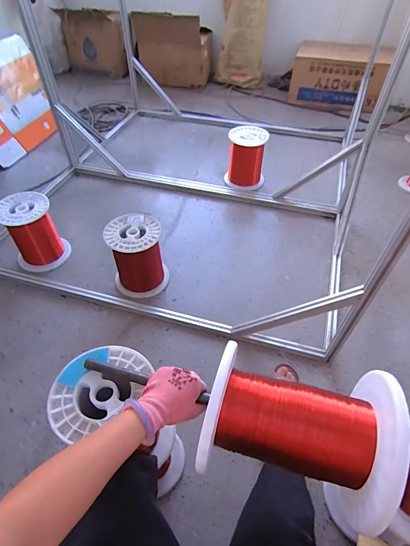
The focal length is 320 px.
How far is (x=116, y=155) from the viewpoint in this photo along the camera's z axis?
1854 mm

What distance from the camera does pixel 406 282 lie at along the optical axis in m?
1.266

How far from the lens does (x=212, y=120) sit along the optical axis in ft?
7.394

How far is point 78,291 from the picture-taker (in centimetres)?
120.8

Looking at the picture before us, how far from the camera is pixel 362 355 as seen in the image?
99.7 cm

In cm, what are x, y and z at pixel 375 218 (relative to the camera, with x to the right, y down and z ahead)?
(81.8, -24.9, 157.0)

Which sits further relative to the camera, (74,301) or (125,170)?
(125,170)

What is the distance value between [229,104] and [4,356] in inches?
88.65

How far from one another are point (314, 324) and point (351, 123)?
4.473ft

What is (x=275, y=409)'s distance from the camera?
40.9 cm

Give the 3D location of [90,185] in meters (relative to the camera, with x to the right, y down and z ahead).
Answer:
(-0.585, -0.436, 1.684)

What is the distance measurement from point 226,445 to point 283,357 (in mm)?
642

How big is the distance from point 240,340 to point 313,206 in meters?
0.849

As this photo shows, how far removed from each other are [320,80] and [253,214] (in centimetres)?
139.0

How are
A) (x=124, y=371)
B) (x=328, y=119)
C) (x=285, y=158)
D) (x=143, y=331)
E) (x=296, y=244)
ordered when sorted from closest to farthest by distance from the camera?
(x=124, y=371)
(x=143, y=331)
(x=296, y=244)
(x=285, y=158)
(x=328, y=119)

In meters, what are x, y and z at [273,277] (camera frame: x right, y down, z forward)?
(0.283, 0.024, 1.316)

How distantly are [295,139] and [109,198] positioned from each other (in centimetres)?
134.9

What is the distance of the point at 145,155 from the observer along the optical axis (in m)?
1.937

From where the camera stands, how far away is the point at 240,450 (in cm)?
41.6

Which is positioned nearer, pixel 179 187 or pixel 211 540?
pixel 211 540

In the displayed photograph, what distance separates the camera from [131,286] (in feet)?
3.954

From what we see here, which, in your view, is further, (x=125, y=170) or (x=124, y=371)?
(x=125, y=170)

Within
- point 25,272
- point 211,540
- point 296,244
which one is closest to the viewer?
point 211,540
